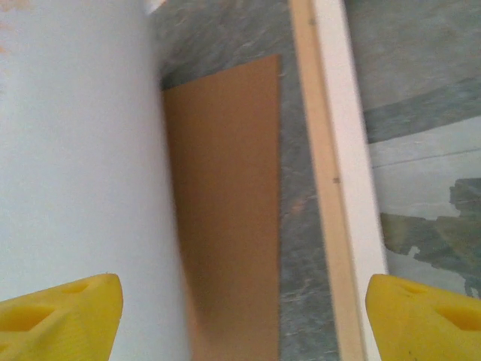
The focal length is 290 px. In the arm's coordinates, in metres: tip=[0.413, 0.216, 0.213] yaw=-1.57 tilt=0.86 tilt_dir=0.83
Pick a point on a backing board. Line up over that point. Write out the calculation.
Backing board: at (225, 188)
Going straight down, the gripper lands at: (396, 235)
Error right in the picture ≈ -0.185 m
Error up in the picture ≈ 0.045 m
Picture right, in the arm's axes = (cos(yaw), sin(yaw)) = (cos(-1.57), sin(-1.57)) = (0.001, -1.000)
Picture up, in the arm's axes = (-sin(yaw), cos(yaw)) = (1.000, 0.001)
Move = error right * picture right + error up * picture up = -0.185 * (0.001, -1.000) + 0.045 * (1.000, 0.001) = (0.045, 0.185) m
Target = tip + move = (0.413, 0.216) + (0.045, 0.185) = (0.458, 0.401) m
Length of the move = sqrt(0.045^2 + 0.185^2) = 0.190 m
Lined up before moving (within 0.02 m)? 0.190 >= 0.02, so no
